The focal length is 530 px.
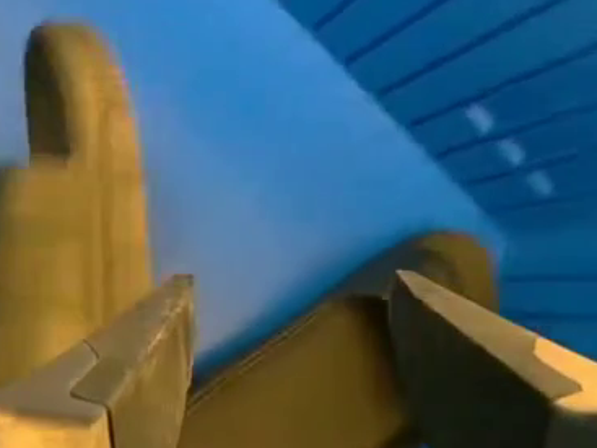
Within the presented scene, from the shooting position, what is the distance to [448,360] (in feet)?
0.276

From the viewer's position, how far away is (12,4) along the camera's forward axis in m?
0.256

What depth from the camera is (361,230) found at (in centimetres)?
32.4

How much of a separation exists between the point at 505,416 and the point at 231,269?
219 mm

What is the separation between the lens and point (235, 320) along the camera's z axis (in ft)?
0.909

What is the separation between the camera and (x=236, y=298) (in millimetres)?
279

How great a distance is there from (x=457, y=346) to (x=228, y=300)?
206mm

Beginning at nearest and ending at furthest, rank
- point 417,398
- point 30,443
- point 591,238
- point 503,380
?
point 30,443, point 503,380, point 417,398, point 591,238

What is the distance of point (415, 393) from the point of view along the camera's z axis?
0.318 ft

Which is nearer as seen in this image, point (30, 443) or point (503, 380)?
point (30, 443)

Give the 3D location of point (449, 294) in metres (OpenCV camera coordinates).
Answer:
(0.026, 0.012, 0.096)

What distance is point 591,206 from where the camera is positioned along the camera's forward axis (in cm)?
32.0

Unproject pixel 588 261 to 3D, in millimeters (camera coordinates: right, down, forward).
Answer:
(157, 20, 306)

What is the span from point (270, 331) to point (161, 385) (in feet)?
0.692

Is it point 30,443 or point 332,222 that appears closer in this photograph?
point 30,443

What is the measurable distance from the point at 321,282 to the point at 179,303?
222mm

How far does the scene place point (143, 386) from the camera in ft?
0.226
